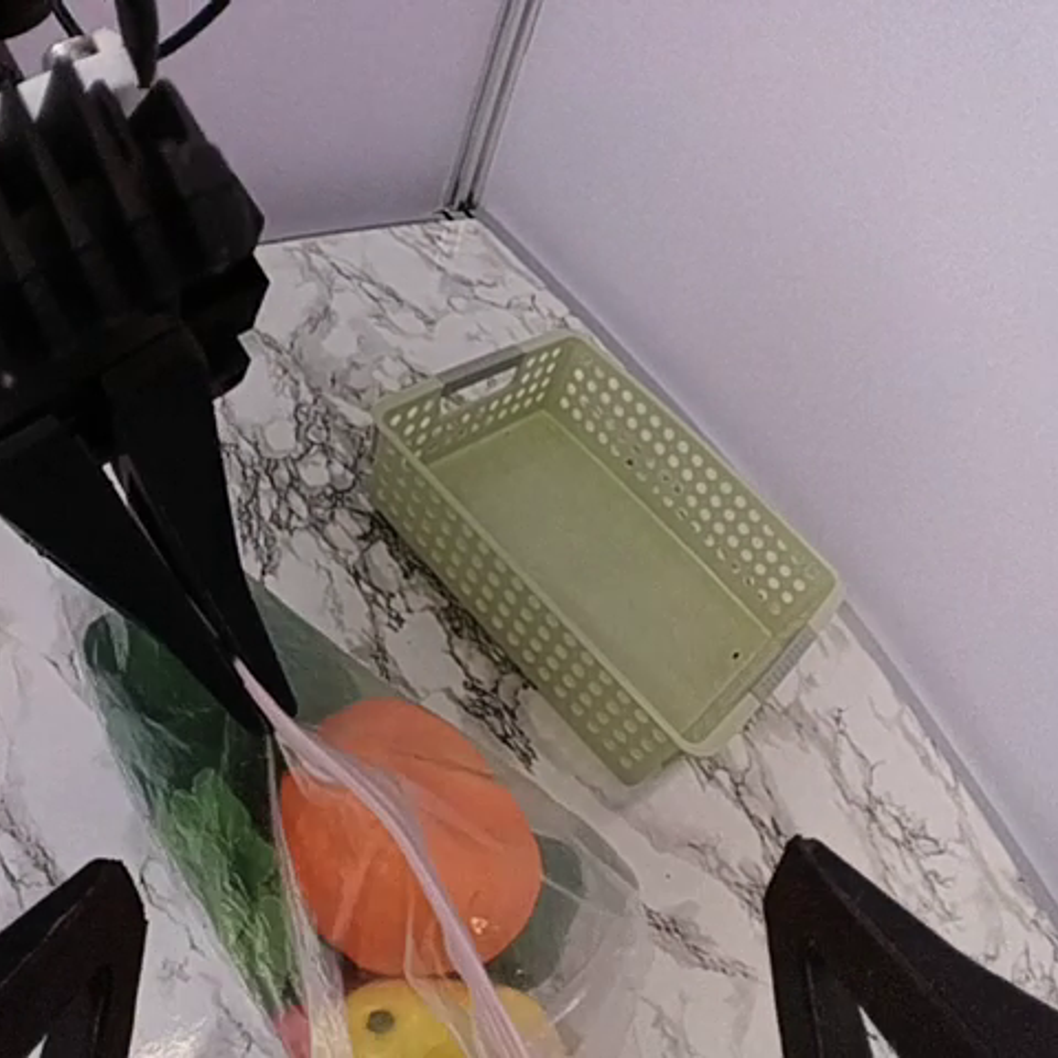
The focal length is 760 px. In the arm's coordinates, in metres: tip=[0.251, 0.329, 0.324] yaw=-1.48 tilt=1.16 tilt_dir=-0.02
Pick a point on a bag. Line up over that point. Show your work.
Bag: at (402, 898)
Where the gripper would land: (367, 961)
Offset right in the image: about 0.005 m
Offset up in the image: about 0.013 m
Image right, in the arm's axes = (cos(yaw), sin(yaw)) = (cos(-1.48), sin(-1.48)) = (0.091, -0.996)
Image up, in the arm's axes = (-sin(yaw), cos(yaw)) = (0.996, 0.091)
Move = offset right * image right + offset up * image up = 0.005 * (0.091, -0.996) + 0.013 * (0.996, 0.091) = (0.013, -0.004) m
Target = tip + move = (0.251, 0.329) + (0.013, -0.004) = (0.264, 0.325) m
Length of the move = sqrt(0.013^2 + (-0.004)^2) = 0.014 m
Lined up already (within 0.02 m)? 0.014 < 0.02, so yes
